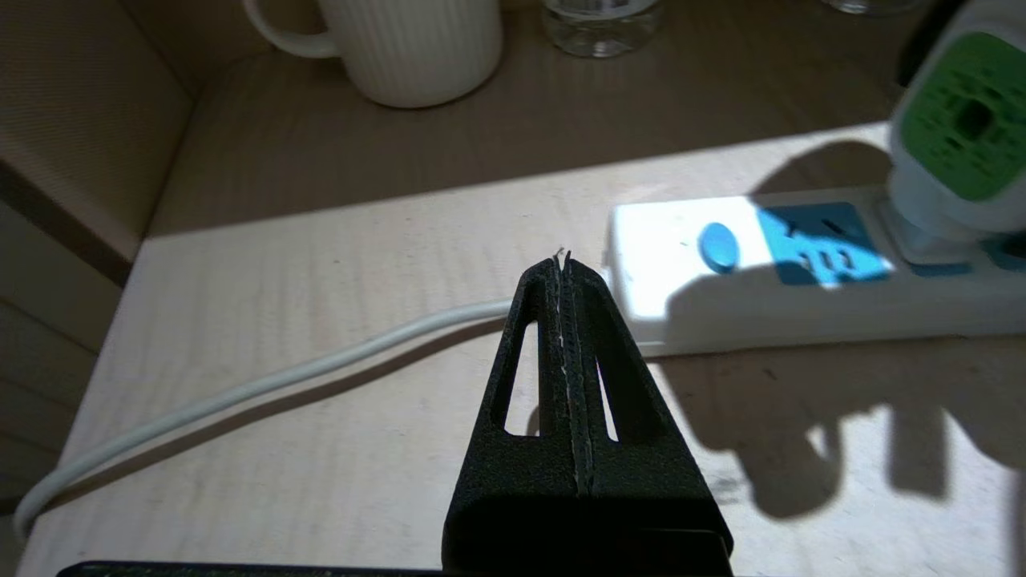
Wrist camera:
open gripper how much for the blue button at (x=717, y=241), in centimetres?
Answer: My estimate is 1.3 cm.
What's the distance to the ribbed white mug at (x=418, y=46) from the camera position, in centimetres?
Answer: The ribbed white mug at (x=418, y=46) sits about 26.1 cm away.
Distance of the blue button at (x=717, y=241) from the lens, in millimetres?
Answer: Around 174 mm.
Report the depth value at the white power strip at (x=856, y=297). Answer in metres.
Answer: Close to 0.162 m.
